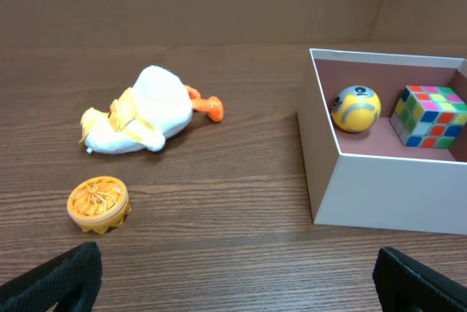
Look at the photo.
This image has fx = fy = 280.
The duck — depth?
Answer:
30.2cm
How far does the duck sit to either side of the jaws?
Answer:
9.9cm to the left
What is the current distance between the fingertips and the round toy at (356, 104)?
Answer:
29.3cm
How far would the fingers have to move in a straight line to touch the colourful puzzle cube?
Answer:
33.0cm
